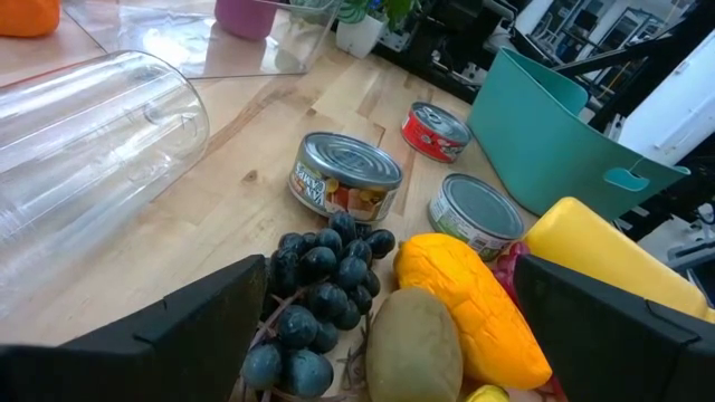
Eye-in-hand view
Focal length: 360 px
- Would moving the gripper 2 cm in its pointing direction leave it still before the brownish fruit at pixel 413,342? Return a boolean.
- true
- Measured only along the gripper's pointing direction, how far away from the fingertips is the orange-yellow fruit at pixel 475,303?
- 8.2 cm
- lateral delta fingertips to the orange-yellow fruit at pixel 475,303
- 5.6 cm to the right
- What would it take, sideways and vertically, for the arm to point at the brownish fruit at pixel 413,342?
- 1.6 cm to the right; 6.7 cm down
